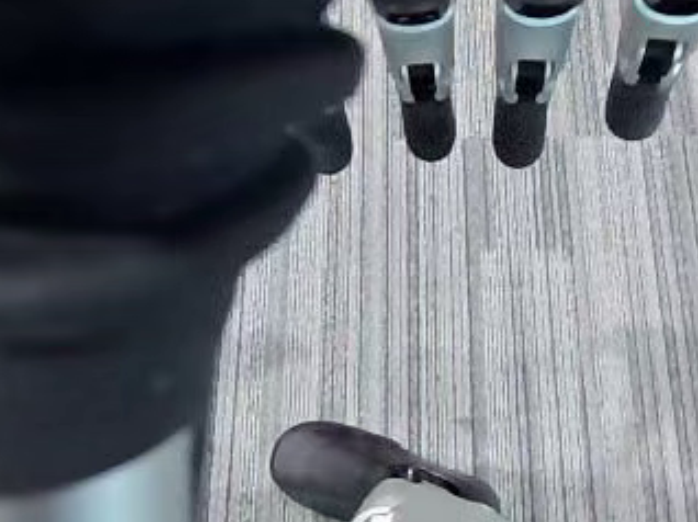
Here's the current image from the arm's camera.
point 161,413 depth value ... 0.087 m
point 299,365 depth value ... 0.609 m
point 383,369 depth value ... 0.609 m
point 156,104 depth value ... 0.068 m
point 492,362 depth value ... 0.606 m
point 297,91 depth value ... 0.079 m
